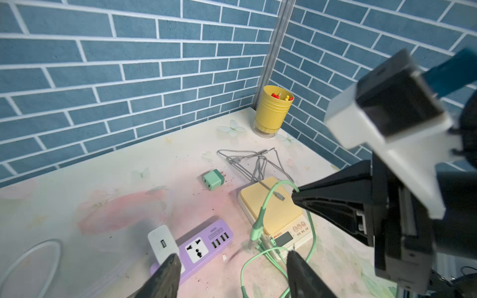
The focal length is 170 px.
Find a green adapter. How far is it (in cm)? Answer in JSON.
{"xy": [212, 179], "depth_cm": 44.2}
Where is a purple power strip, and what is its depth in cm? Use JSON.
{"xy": [212, 239], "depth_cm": 33.5}
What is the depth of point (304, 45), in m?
0.629
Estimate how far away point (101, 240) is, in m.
0.321
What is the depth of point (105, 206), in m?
0.364
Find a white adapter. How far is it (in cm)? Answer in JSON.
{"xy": [164, 246], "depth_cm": 26.0}
